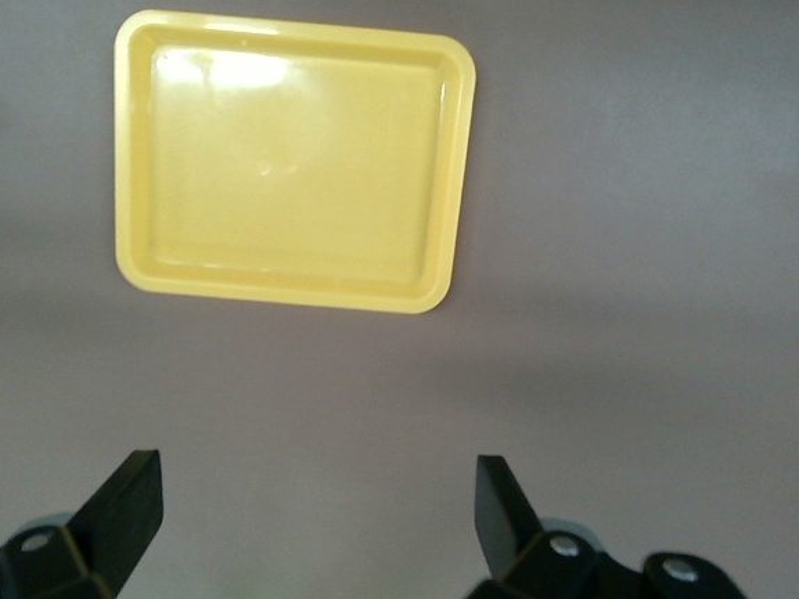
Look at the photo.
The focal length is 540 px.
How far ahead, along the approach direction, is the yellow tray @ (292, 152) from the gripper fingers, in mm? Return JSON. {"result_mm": 391}
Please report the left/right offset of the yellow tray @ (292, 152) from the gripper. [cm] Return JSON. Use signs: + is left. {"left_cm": 5.2}
